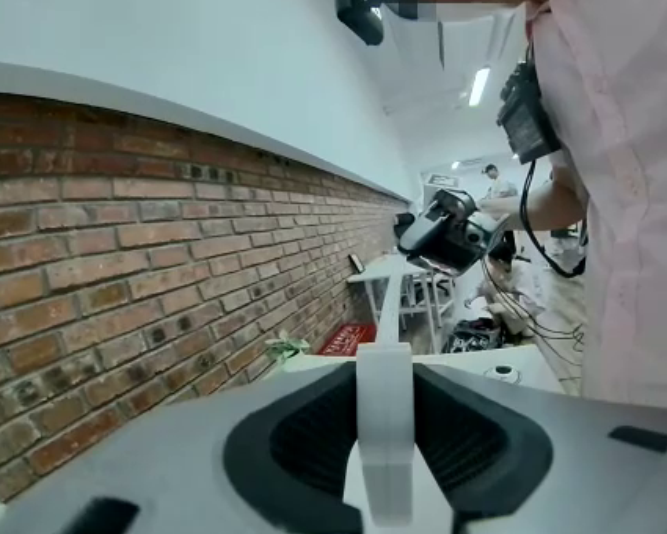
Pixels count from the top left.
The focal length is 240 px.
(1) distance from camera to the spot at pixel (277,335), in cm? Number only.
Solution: 89.8
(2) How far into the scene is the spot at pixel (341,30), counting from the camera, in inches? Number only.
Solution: 65.8
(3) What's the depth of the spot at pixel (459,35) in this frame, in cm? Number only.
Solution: 164.1
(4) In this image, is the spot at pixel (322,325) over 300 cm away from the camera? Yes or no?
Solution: no
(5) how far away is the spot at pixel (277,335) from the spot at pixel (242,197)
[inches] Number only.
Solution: 20.7
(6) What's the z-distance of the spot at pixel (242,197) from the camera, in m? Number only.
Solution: 0.829
